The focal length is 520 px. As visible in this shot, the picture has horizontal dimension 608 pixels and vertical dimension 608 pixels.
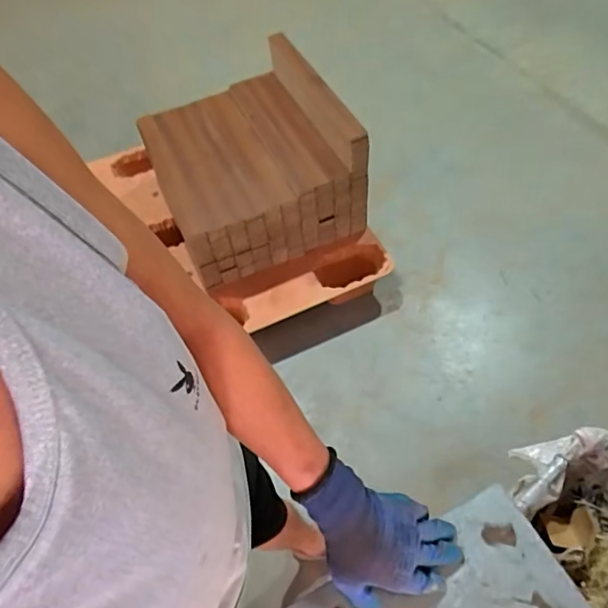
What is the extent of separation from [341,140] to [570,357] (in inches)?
38.23

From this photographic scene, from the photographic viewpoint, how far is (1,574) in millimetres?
201

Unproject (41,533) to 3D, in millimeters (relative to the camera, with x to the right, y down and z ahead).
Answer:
(-107, 93, 210)

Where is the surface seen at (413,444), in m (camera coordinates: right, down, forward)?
(0.318, 0.411, 1.510)

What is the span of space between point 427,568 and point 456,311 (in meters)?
1.308

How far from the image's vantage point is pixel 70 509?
0.716ft

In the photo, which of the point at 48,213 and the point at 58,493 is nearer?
the point at 58,493

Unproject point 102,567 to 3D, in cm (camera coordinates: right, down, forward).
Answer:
(-9.5, 12.4, 24.3)

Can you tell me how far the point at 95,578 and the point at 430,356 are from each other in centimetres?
152.0

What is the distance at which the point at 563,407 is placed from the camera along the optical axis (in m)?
1.482

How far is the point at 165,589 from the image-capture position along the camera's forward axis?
299mm

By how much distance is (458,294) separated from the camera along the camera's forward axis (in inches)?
71.96

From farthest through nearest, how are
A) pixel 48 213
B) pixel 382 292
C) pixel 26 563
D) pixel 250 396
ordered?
pixel 382 292, pixel 250 396, pixel 48 213, pixel 26 563

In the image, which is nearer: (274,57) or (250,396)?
(250,396)

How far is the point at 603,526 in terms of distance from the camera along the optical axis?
1.281 metres

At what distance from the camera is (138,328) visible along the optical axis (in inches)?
11.31

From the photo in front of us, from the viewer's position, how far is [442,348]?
1684mm

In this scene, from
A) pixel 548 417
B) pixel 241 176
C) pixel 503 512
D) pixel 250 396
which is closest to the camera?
pixel 250 396

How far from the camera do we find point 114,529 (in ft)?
0.809

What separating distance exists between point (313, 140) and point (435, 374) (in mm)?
831

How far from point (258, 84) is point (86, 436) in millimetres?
1716

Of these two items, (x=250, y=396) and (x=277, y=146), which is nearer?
(x=250, y=396)

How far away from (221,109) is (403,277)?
0.866 m
